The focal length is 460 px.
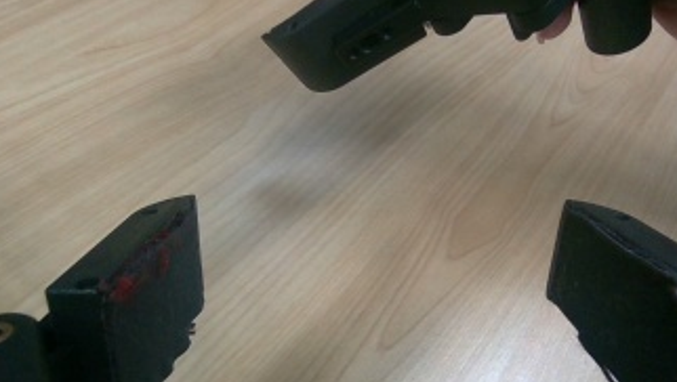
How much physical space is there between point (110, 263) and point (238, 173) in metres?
0.17

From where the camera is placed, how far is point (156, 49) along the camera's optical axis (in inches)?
10.65

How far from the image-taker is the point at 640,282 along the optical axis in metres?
0.07

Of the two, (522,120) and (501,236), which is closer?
(501,236)

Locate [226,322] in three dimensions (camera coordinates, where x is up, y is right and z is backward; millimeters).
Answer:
(-55, -47, -188)

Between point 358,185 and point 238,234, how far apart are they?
0.220 feet

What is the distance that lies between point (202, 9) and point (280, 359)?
22.7cm

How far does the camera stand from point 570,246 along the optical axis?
0.302 feet

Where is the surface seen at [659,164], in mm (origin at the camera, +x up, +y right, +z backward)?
(16, 201, -286)

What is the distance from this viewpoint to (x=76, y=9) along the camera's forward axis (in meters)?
0.28

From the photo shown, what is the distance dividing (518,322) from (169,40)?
0.25 meters

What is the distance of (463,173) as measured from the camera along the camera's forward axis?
25.6 cm

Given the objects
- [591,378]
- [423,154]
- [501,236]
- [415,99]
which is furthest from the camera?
[415,99]

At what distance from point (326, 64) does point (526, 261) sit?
158 millimetres

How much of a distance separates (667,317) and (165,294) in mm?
79

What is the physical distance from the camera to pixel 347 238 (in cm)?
22.1

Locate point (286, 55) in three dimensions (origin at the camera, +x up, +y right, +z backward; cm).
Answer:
(3.7, -1.4, -12.8)

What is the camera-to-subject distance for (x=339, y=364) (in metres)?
0.19

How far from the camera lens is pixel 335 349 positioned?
0.19 metres

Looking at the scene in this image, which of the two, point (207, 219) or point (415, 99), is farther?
point (415, 99)

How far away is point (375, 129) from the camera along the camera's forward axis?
0.26 meters

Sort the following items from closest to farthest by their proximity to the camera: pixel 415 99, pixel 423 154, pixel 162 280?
pixel 162 280
pixel 423 154
pixel 415 99

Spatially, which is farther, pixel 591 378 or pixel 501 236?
pixel 501 236
